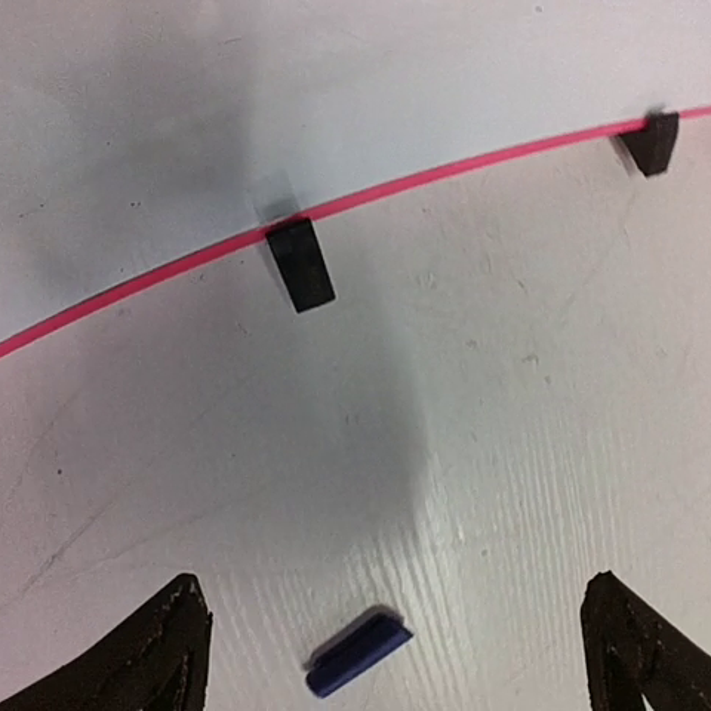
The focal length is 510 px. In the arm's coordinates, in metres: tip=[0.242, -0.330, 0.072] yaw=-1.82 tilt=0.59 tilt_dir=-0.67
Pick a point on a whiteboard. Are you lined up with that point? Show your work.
Whiteboard: pixel (119, 137)
Where the gripper would land: (345, 516)
Gap right in the image ≈ -0.062 m
Gap up in the image ≈ 0.099 m
Image right, in the arm's axes = (cos(yaw), sin(yaw)) = (cos(-1.82), sin(-1.82)) = (-0.247, -0.969)
Image up, in the arm's axes = (-sin(yaw), cos(yaw)) = (0.969, -0.247)
Move = gap right · image right + gap up · image up = -0.062 · (-0.247, -0.969) + 0.099 · (0.969, -0.247) = (0.111, 0.036) m
Goal = tip + move = (0.242, -0.330) + (0.111, 0.036) = (0.353, -0.294) m
Length of the move = √(0.111² + 0.036²) = 0.117 m
Lined up (within 0.02 m)? 0.117 ≥ 0.02, so no
